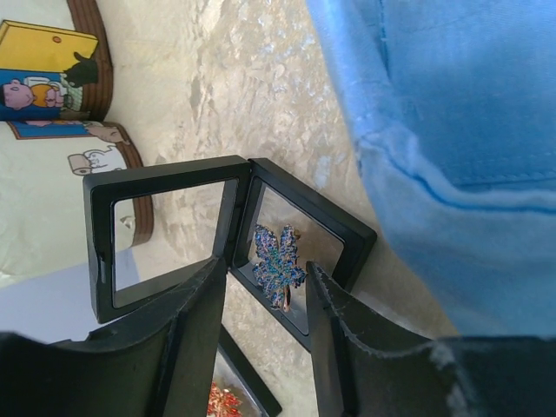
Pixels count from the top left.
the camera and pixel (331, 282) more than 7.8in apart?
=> no
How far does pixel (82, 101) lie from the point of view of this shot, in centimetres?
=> Approximately 26.2cm.
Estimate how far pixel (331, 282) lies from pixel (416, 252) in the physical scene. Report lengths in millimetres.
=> It's about 45mm.
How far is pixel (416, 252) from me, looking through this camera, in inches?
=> About 2.9in from the camera.
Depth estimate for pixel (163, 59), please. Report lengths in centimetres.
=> Depth: 21.0cm.
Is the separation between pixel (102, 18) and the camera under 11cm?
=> no
